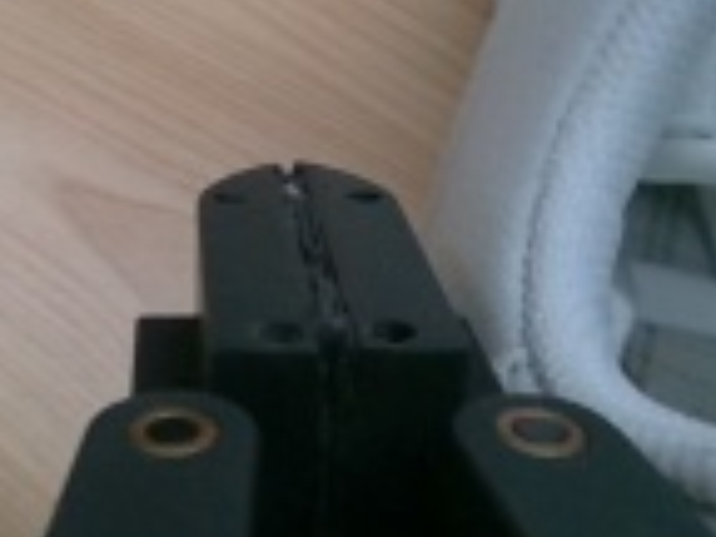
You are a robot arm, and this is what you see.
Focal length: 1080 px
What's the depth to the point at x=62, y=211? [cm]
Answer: Close to 18.3 centimetres.
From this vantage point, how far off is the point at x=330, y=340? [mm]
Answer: Around 82 millimetres.
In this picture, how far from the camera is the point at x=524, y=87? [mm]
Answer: I'd estimate 99 millimetres.
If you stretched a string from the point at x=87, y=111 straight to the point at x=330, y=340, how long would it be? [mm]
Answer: Roughly 126 millimetres in a straight line.
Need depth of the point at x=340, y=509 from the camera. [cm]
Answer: Roughly 8.0 centimetres from the viewpoint.
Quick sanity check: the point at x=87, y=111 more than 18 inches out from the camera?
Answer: no
